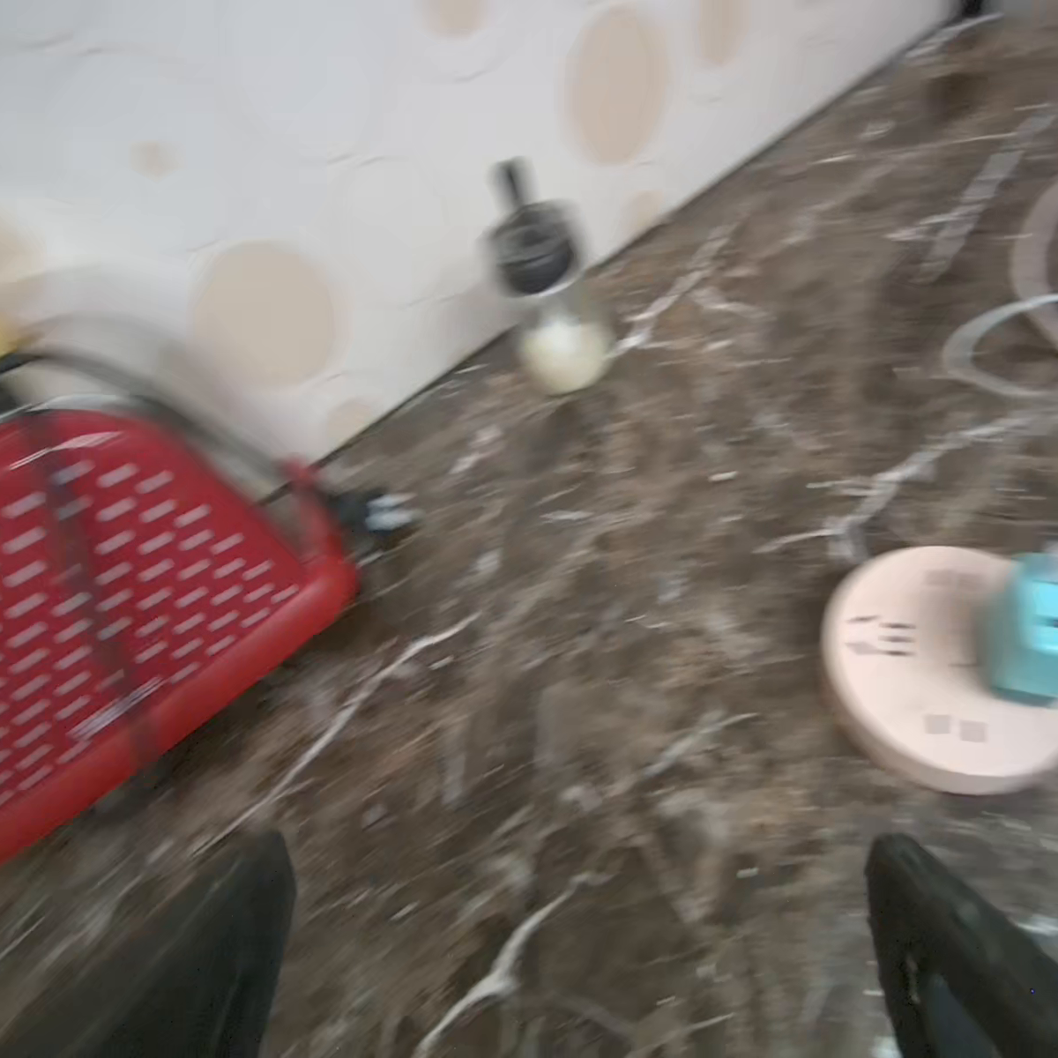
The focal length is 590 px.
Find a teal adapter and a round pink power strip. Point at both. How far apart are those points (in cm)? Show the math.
Teal adapter: at (1048, 626), depth ≈ 21.4 cm
Round pink power strip: at (925, 718), depth ≈ 25.1 cm
Difference in the image plane ≈ 4.8 cm
Depth difference = 25.1 − 21.4 = 3.7 cm
Total distance = √(difference in the image plane² + depth difference²) = √(4.8² + 3.7²) = 6.1 cm
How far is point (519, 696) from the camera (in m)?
0.338
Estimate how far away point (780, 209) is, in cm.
51.4
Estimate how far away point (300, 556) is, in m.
0.372
